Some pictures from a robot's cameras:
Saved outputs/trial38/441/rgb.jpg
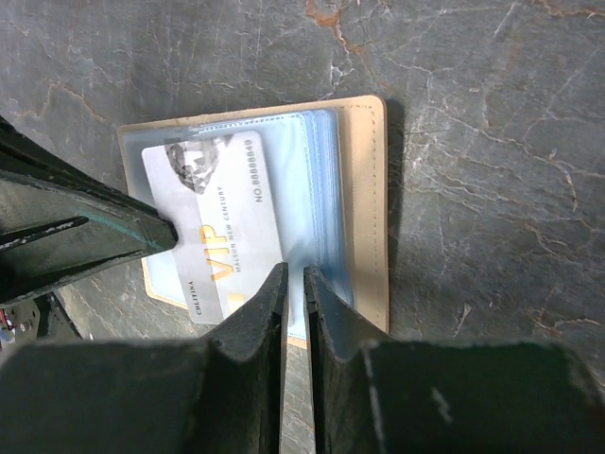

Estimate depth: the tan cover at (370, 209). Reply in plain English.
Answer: The image puts the tan cover at (370, 209) at a depth of 134 mm.
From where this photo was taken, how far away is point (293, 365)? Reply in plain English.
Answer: The camera is separated from point (293, 365) by 174 mm.
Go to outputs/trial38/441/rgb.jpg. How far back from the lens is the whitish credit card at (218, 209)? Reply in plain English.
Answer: In camera coordinates, the whitish credit card at (218, 209) has a depth of 163 mm.
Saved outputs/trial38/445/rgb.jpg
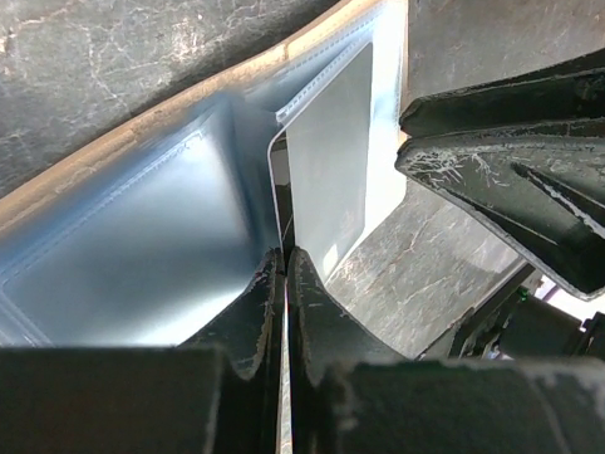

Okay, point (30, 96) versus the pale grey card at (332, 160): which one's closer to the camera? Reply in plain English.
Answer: In the depth comparison of point (30, 96) and the pale grey card at (332, 160), the closer one is point (30, 96).
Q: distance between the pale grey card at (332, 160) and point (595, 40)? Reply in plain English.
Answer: The vector from the pale grey card at (332, 160) to point (595, 40) has a length of 307 mm.
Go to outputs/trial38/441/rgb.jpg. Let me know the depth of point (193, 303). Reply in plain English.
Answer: Looking through the camera, point (193, 303) is about 189 mm away.
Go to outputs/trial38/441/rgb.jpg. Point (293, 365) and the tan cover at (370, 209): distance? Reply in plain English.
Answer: distance from point (293, 365) to the tan cover at (370, 209) is roughly 87 mm
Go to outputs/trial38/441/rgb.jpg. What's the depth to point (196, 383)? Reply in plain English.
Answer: The depth of point (196, 383) is 32 mm.
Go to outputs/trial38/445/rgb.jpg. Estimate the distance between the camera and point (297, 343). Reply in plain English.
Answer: Point (297, 343) has a depth from the camera of 84 mm.
